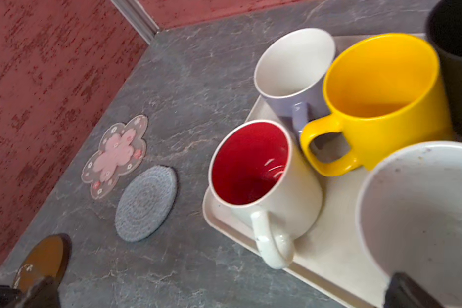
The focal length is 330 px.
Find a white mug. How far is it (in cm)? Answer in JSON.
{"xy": [277, 217], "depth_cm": 27.9}
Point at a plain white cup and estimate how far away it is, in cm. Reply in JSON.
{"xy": [455, 215], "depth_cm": 24.8}
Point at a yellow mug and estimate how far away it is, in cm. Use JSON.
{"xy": [369, 68], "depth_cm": 29.0}
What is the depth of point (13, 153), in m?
0.654
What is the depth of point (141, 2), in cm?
81.0
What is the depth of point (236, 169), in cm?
33.4
